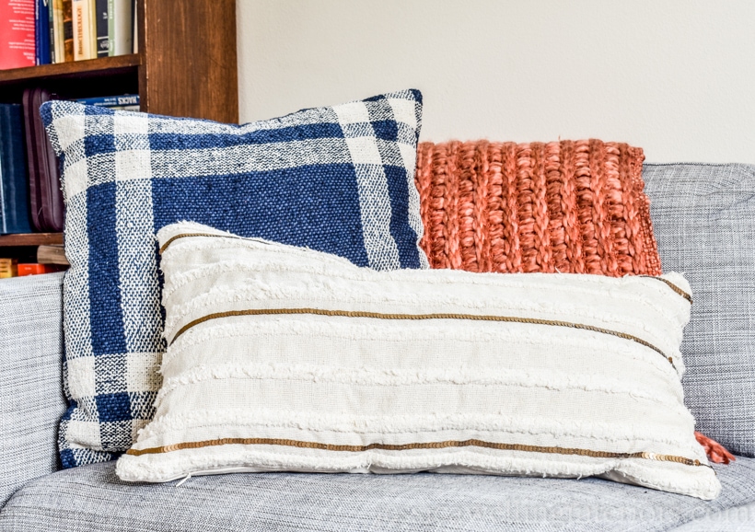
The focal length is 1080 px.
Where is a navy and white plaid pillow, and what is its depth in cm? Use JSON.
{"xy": [224, 192], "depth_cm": 142.5}
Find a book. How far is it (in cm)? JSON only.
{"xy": [41, 166], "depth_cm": 199.4}
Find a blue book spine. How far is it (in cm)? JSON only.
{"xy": [110, 100], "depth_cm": 193.3}
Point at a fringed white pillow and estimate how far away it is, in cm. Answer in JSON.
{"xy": [416, 370], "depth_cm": 122.4}
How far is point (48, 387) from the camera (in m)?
1.406
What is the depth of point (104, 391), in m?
1.379
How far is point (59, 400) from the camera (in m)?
1.419
